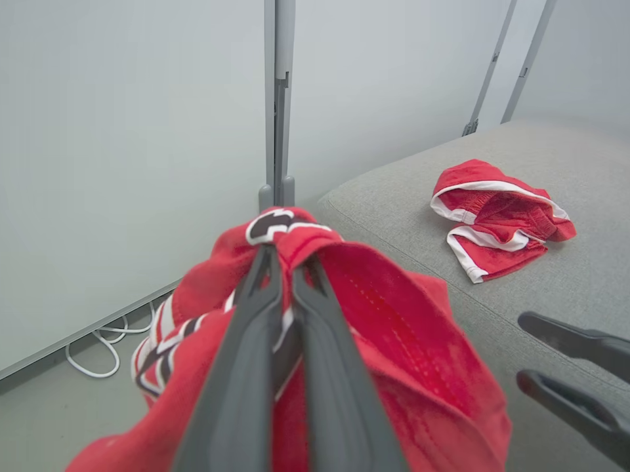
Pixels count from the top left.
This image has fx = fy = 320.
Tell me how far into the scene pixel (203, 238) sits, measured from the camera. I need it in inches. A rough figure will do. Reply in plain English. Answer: The camera sees pixel (203, 238) at a depth of 30 in.
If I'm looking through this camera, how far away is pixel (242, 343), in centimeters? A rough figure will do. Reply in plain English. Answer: Along the camera's viewing axis, pixel (242, 343) is 7 cm out.
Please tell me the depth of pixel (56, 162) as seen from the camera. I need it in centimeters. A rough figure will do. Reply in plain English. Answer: The estimated depth of pixel (56, 162) from the camera is 46 cm.
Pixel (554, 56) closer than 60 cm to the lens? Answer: no
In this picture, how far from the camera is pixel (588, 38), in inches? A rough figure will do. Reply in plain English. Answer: The range from the camera to pixel (588, 38) is 41 in.
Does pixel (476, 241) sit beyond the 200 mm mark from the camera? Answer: yes
